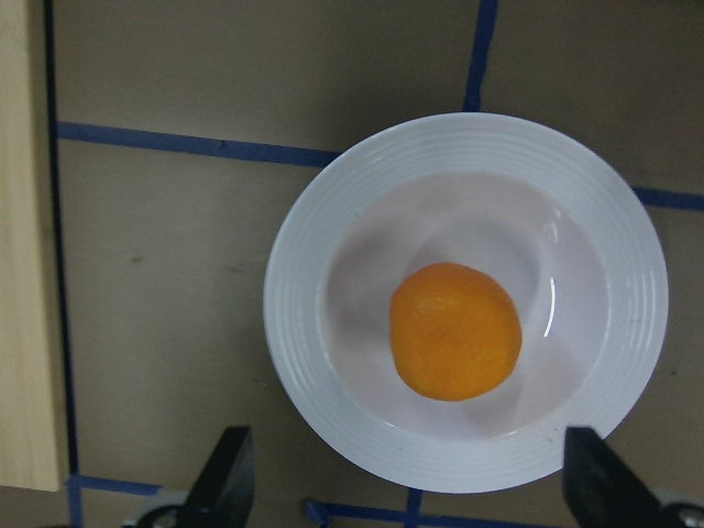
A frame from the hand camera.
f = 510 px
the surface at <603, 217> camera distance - 0.297 m
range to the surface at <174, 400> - 0.369 m
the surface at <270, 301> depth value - 0.318 m
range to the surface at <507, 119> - 0.283 m
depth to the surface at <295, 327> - 0.321 m
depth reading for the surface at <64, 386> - 0.366 m
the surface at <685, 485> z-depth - 0.377 m
